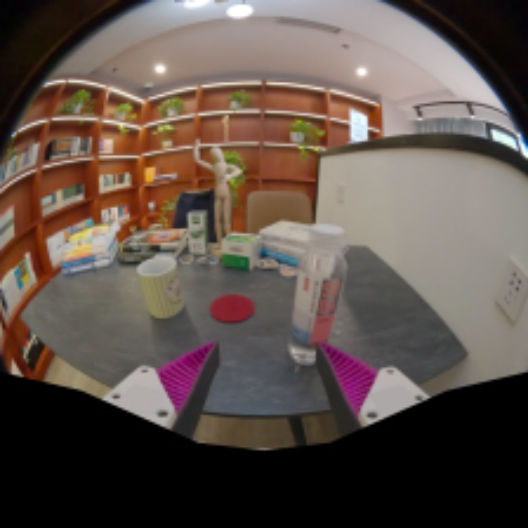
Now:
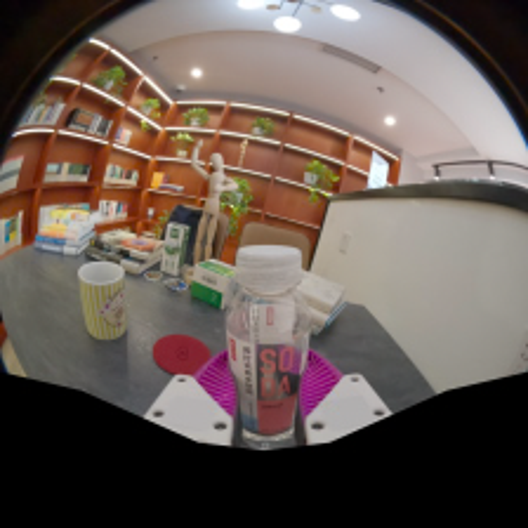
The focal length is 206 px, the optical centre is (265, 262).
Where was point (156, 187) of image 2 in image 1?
[151, 181]
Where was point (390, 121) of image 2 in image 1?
[362, 72]
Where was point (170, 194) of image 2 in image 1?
[166, 183]
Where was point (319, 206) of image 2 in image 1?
[311, 161]
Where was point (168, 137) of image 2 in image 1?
[149, 133]
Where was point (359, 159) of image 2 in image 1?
[339, 110]
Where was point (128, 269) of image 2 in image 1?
hidden
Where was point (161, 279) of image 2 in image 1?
[194, 259]
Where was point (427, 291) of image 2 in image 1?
[414, 226]
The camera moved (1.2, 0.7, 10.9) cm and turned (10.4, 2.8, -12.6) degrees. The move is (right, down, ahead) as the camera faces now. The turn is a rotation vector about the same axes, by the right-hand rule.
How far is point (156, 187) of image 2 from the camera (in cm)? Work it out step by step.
Same point in image 1: (151, 181)
Lens distortion: too large to triangulate
Estimated depth ≈ 219.8 cm
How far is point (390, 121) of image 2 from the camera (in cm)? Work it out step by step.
Same point in image 1: (362, 72)
Lens distortion: too large to triangulate
Estimated depth ≈ 160.2 cm
